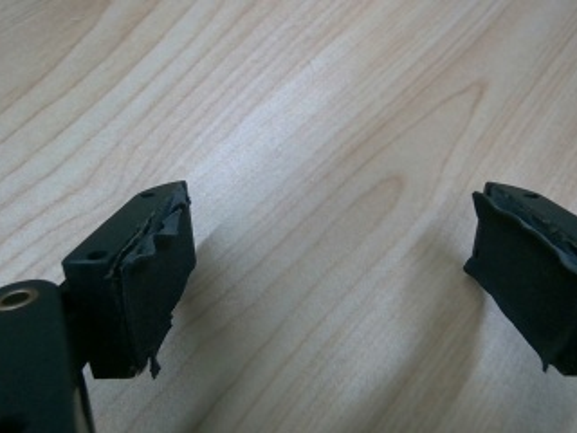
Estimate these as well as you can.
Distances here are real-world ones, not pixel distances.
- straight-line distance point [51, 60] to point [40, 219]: 6 cm
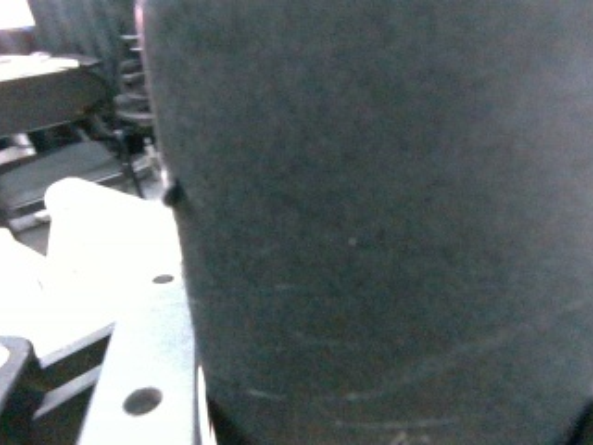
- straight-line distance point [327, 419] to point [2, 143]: 211 cm
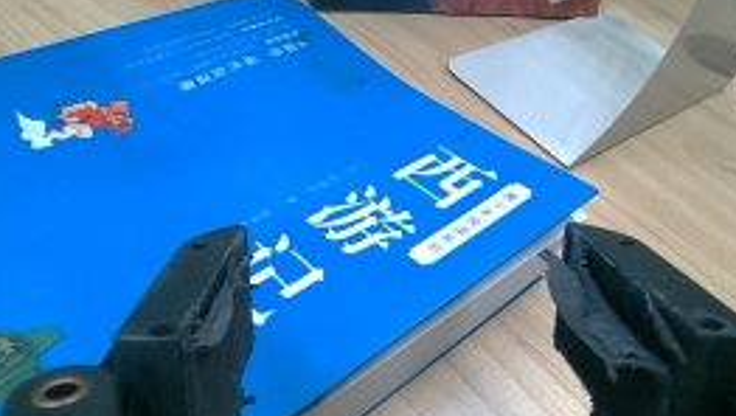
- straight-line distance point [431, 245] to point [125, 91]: 12 cm
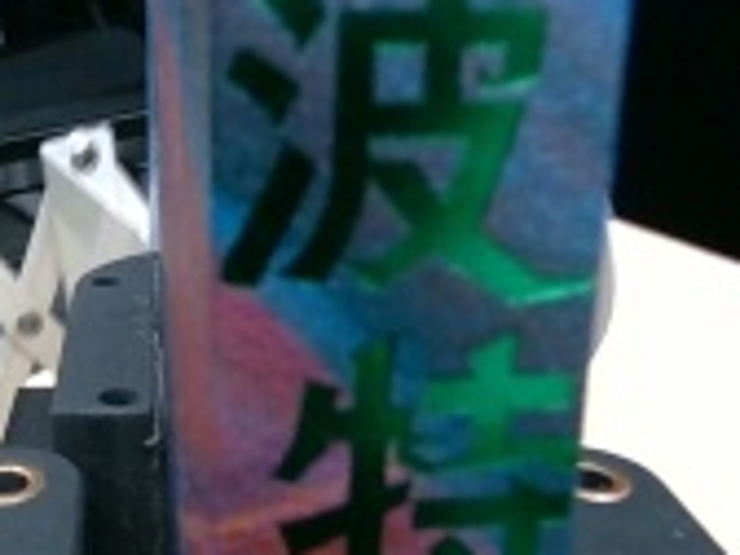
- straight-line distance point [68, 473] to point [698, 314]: 46 cm
